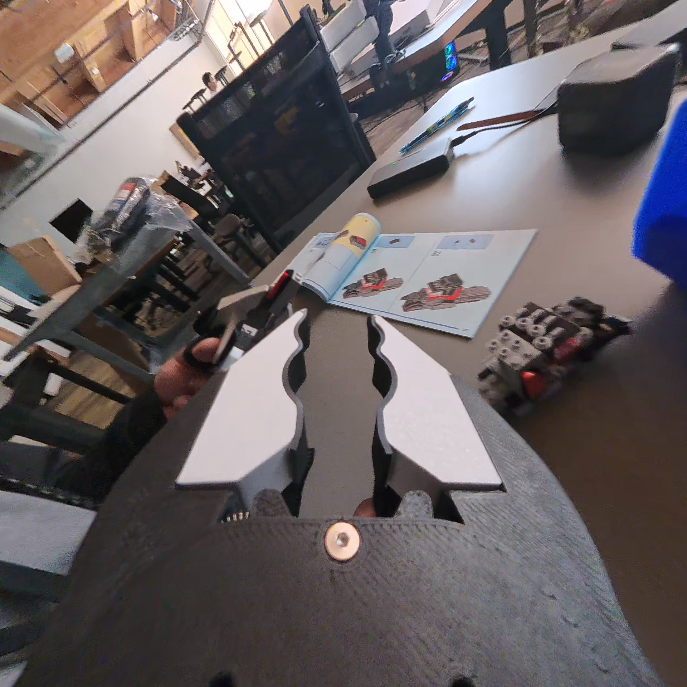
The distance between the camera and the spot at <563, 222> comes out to 25.0 cm.
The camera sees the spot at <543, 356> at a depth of 15.1 cm.
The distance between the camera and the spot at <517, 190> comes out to 30.5 cm.
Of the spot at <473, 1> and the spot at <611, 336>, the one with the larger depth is the spot at <473, 1>.
